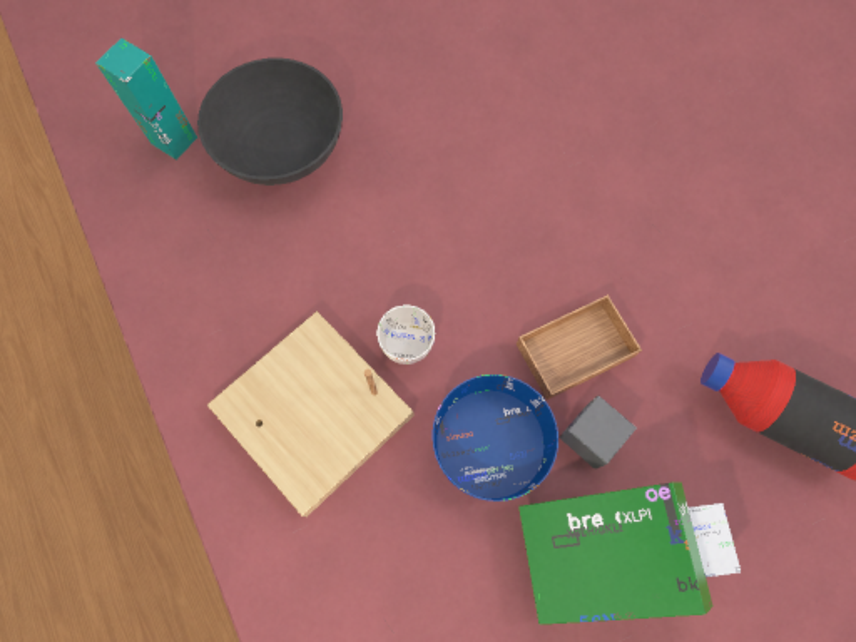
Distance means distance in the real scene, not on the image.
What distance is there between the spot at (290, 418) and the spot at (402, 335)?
0.122 m

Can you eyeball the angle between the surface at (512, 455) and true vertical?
90°

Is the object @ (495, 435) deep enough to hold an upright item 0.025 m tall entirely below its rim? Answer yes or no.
yes

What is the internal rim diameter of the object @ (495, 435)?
0.098 m

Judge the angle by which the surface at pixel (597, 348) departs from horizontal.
0°

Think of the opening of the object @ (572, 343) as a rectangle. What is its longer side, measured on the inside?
0.087 m

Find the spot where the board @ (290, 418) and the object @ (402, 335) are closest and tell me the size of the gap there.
0.017 m

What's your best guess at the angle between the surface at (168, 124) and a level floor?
90°

